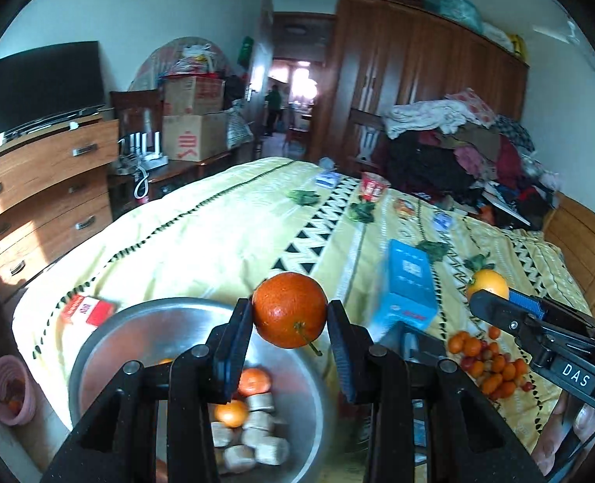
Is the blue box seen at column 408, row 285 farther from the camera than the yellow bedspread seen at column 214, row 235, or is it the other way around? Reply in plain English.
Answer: The yellow bedspread is more distant.
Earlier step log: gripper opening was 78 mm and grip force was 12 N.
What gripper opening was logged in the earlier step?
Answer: The logged gripper opening was 78 mm.
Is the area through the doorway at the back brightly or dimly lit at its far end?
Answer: The far end is brightly lit, with light glaring through it.
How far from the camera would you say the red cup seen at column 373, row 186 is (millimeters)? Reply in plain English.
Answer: That's 990 mm.
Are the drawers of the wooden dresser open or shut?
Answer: The dresser drawers are shut.
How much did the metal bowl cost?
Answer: Can't tell from the photo.
